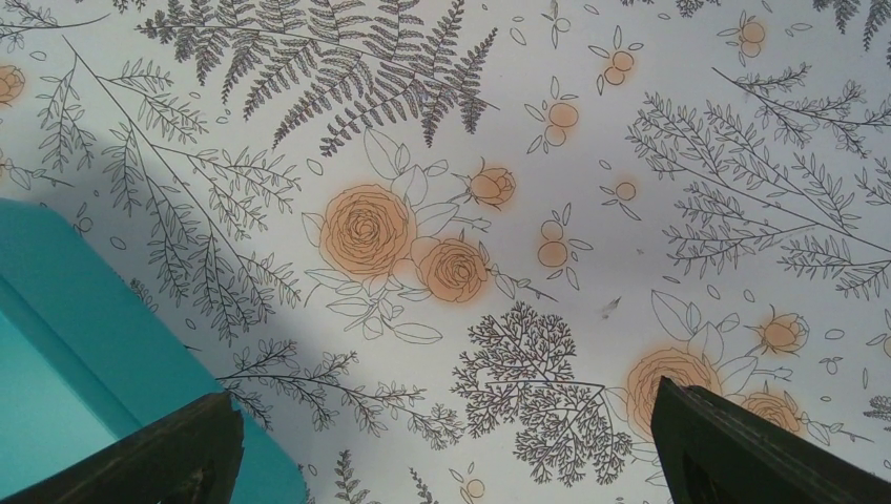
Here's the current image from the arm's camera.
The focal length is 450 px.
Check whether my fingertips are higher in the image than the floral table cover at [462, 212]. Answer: no
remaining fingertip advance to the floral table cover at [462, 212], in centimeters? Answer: ~11.2 cm
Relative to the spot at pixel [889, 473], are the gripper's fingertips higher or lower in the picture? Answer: higher
